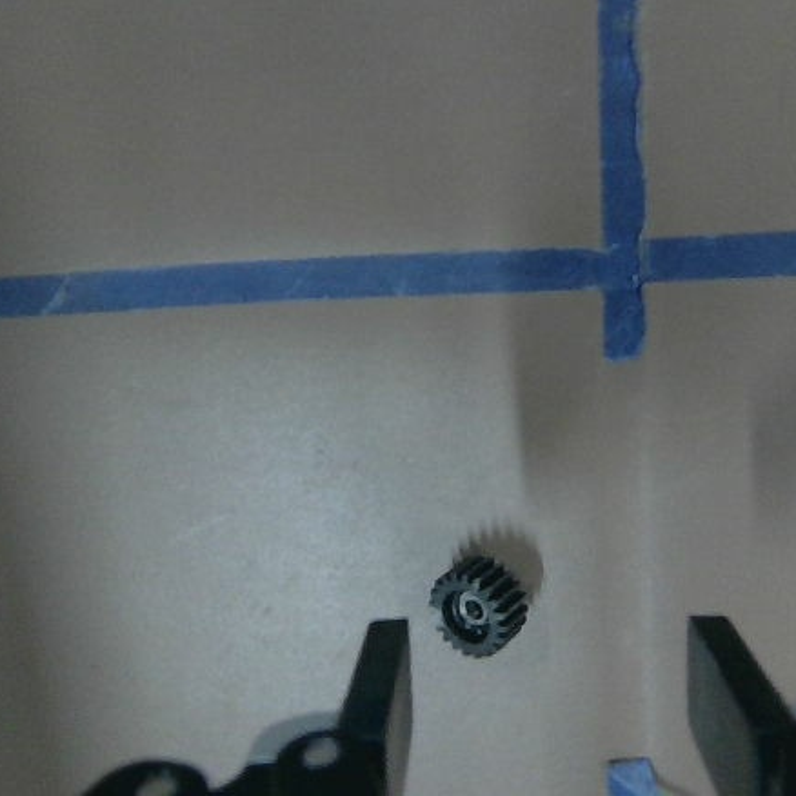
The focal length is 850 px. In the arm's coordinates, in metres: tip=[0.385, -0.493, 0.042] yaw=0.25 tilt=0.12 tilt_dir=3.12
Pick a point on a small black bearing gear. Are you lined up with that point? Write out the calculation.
Small black bearing gear: at (484, 609)
Where the gripper would land: (556, 579)
Error right in the picture ≈ -0.017 m
Error up in the picture ≈ -0.005 m
Picture right, in the arm's axes = (cos(yaw), sin(yaw)) = (cos(0.25), sin(0.25)) = (0.969, 0.247)
Picture up, in the arm's axes = (-sin(yaw), cos(yaw)) = (-0.247, 0.969)
Move = error right · picture right + error up · picture up = -0.017 · (0.969, 0.247) + (-0.005) · (-0.247, 0.969) = (-0.015, -0.009) m
Goal = tip + move = (0.385, -0.493) + (-0.015, -0.009) = (0.370, -0.502) m
Distance to move = √((-0.015)² + (-0.009)²) = 0.017 m
Lined up (within 0.02 m)? 0.017 < 0.02, so yes
